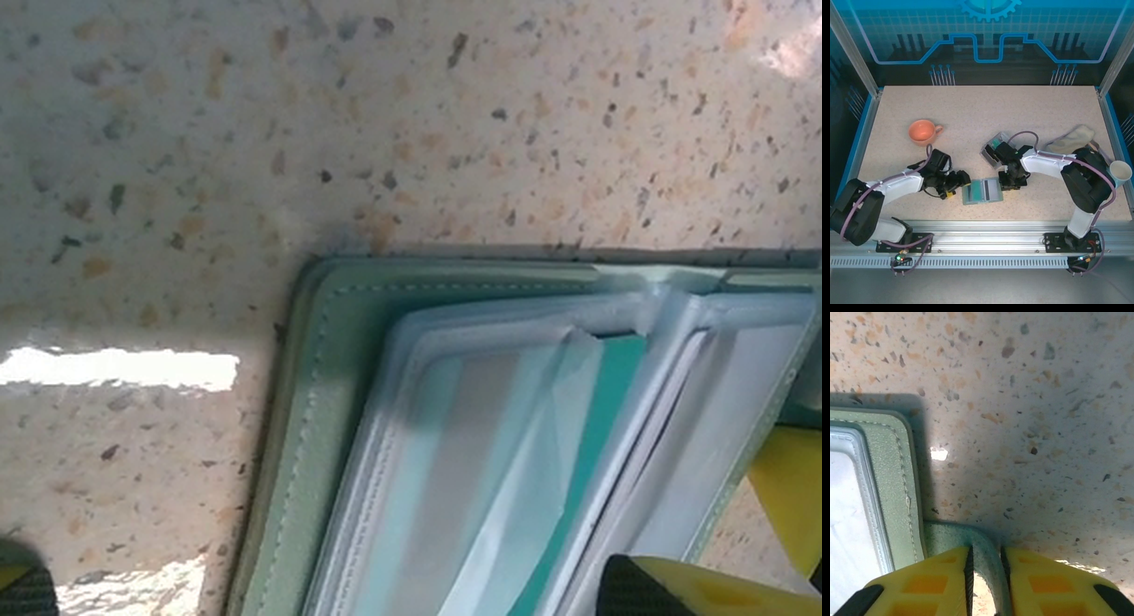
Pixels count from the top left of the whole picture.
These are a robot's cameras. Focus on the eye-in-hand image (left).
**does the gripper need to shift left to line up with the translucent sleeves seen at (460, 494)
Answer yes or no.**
no

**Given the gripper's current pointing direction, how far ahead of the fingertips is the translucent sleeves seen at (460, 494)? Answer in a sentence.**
The remaining forward travel before the fingers are even with the translucent sleeves seen at (460, 494) is 2.6 cm.

